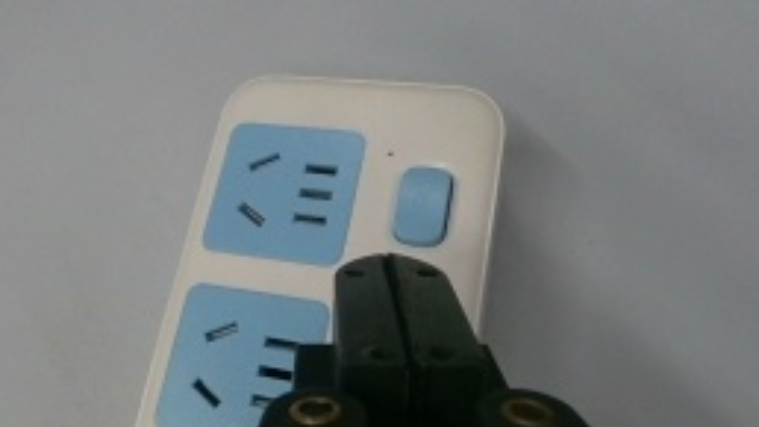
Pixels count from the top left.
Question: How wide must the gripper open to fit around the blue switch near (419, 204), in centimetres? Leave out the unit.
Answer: 1.1

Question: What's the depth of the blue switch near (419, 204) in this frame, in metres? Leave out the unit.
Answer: 0.143

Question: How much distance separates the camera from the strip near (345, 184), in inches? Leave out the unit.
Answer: 5.9

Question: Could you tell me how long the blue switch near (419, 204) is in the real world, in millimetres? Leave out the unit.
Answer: 18

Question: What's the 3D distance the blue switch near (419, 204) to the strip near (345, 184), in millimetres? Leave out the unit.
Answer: 18

